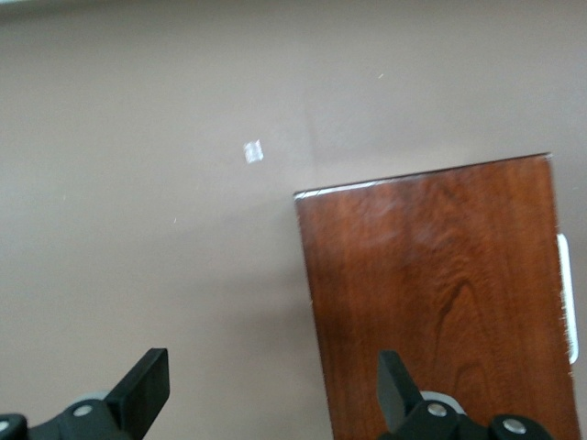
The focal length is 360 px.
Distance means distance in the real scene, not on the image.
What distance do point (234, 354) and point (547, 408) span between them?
1.388 ft

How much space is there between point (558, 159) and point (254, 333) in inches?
21.88

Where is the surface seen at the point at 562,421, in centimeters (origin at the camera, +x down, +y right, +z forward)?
(20.5, 27.7, 36.7)

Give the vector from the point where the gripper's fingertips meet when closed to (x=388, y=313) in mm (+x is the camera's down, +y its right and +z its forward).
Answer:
(29, 104, 196)

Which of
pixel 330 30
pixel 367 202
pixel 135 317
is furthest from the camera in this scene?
pixel 135 317

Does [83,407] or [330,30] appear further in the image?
[330,30]

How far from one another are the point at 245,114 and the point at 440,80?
307 millimetres

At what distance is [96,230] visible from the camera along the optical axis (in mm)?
571

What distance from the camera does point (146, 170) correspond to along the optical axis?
1.845 ft

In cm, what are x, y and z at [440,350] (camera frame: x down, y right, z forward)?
(13.0, 14.8, 36.2)

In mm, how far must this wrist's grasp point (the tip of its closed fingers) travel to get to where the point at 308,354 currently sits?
445

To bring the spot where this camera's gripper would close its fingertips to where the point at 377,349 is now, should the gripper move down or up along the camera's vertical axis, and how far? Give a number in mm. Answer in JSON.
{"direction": "down", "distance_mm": 67}

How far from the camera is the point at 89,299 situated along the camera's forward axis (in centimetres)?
58.0

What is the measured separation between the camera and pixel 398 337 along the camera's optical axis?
36.2 cm

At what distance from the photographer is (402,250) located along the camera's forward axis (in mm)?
355

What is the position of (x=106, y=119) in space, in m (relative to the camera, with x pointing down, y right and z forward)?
(-0.165, -0.299, 0.557)

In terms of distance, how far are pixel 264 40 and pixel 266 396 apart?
1.874ft

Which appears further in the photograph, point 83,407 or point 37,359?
point 37,359

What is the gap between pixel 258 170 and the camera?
0.560m

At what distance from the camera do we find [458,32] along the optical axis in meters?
0.540

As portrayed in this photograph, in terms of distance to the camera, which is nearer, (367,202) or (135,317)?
(367,202)

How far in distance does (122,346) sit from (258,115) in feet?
1.444

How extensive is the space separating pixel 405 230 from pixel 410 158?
0.240 metres

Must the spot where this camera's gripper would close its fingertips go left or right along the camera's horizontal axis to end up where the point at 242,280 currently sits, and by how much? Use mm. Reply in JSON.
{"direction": "left", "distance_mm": 76}

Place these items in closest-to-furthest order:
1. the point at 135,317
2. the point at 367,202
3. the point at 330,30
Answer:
the point at 367,202 → the point at 330,30 → the point at 135,317

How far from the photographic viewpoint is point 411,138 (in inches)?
21.78

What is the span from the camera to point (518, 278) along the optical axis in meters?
0.356
